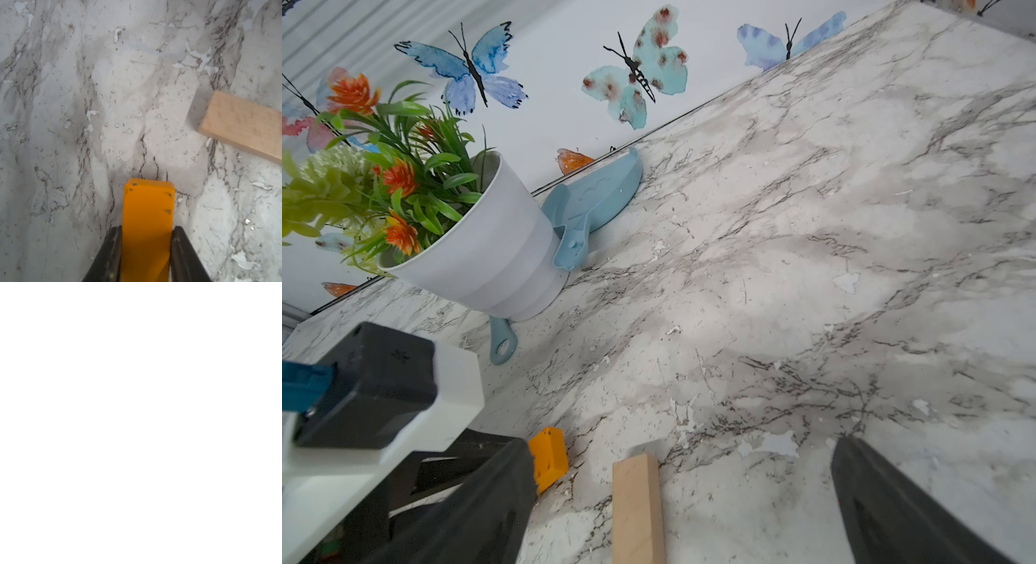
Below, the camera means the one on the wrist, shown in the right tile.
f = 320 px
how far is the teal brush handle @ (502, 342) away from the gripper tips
290 mm
